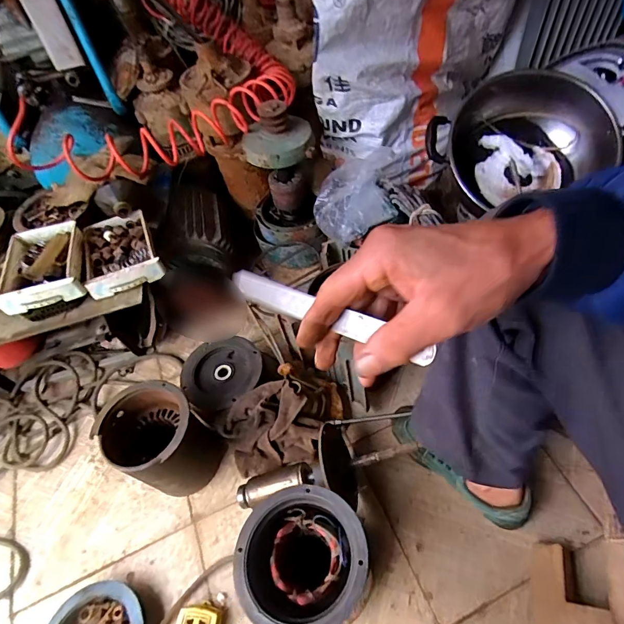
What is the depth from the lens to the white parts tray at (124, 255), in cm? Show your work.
Edges: (85, 288), (162, 262)
True size across the view ≈ 15.4 cm
Size in pixels = √((162 - 85)² + (288 - 262)²) = 81 px
Focal length ≈ 410 px
Distance from the camera = focal length · true size / size in pixels = 410 · 15.4 / 81 = 78.0 cm
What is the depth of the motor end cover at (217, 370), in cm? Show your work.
Edges: (180, 374), (262, 374)
True size across the view ≈ 14.9 cm
Size in pixels = 262 - 180 = 82 px
Distance from the camera = focal length · true size / size in pixels = 410 · 14.9 / 82 = 74.5 cm
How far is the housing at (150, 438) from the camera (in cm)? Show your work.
Edges: (119, 392), (202, 490)
True size across the view ≈ 21.6 cm
Size in pixels = √((202 - 119)² + (490 - 392)²) = 128 px
Distance from the camera = focal length · true size / size in pixels = 410 · 21.6 / 128 = 69.2 cm
